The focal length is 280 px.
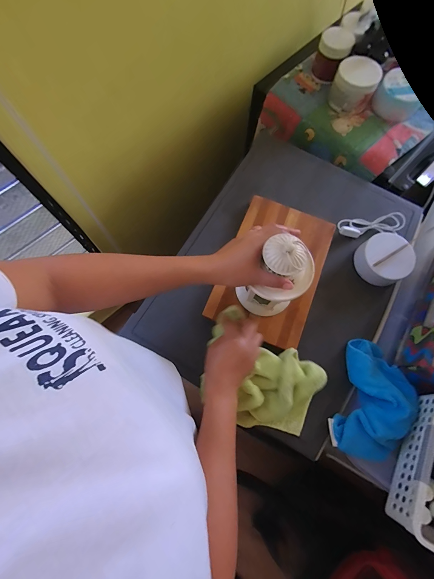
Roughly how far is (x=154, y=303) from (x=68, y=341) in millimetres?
307

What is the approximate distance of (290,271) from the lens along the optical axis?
0.364 metres

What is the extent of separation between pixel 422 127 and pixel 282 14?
0.457m

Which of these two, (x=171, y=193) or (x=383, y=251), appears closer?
(x=383, y=251)

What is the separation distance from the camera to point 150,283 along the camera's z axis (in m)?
0.365

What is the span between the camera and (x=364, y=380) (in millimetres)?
460

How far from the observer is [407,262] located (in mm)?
509

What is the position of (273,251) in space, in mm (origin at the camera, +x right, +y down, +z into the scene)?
(75, -50, 366)

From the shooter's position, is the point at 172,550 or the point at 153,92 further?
the point at 153,92

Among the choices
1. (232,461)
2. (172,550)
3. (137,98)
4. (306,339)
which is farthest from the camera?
(137,98)

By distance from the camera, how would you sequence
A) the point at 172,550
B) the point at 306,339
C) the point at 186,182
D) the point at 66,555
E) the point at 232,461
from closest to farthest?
the point at 66,555 → the point at 172,550 → the point at 232,461 → the point at 306,339 → the point at 186,182

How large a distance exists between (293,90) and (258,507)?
58.67 inches

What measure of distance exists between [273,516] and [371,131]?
1.383 m

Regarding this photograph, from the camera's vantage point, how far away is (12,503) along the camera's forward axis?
0.136 meters

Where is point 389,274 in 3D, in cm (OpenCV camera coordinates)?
(31.5, -2.7, 50.5)

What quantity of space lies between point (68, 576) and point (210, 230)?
52.8cm

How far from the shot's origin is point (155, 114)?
0.745 metres

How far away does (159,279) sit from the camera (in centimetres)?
36.7

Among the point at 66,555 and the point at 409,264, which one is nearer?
the point at 66,555

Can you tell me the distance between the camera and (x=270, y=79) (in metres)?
0.681

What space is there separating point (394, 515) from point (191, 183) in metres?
1.001

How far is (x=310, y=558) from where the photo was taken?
38.67 inches

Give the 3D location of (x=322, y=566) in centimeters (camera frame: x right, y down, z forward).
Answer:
(35.9, 94.5, 94.4)
